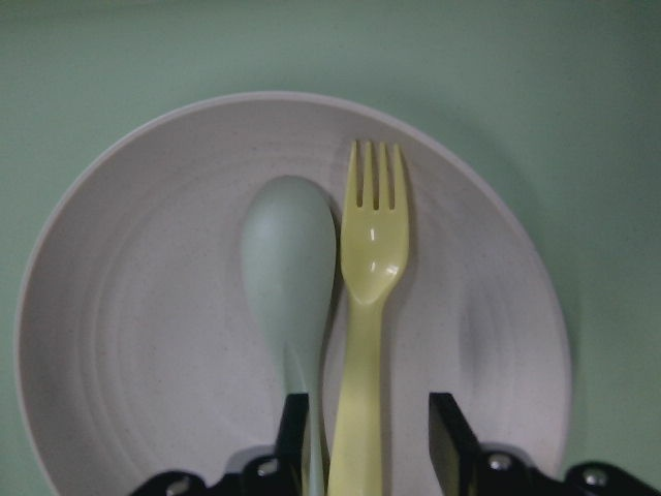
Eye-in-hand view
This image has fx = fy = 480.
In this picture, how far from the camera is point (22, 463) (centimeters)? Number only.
21.6
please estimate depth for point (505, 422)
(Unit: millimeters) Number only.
170
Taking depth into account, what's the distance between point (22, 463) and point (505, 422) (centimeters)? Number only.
21.0
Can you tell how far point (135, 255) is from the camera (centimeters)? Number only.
18.8
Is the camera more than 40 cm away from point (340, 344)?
no
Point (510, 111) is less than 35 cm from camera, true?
yes
